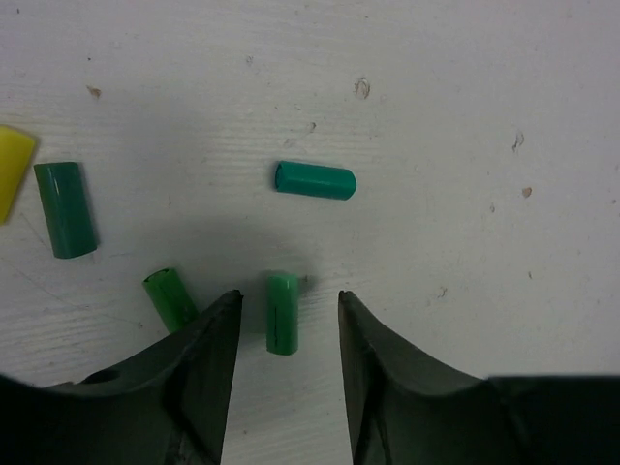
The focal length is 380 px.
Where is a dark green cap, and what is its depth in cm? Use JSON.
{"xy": [66, 209], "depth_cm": 11.9}
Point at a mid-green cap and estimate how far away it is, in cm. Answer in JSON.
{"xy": [172, 298], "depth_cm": 13.6}
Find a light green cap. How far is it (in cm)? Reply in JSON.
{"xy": [281, 312], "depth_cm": 15.0}
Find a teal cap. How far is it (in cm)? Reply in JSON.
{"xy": [314, 181], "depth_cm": 14.5}
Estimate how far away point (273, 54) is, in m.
0.139
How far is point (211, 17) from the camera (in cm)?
13.0
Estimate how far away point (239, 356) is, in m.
0.156
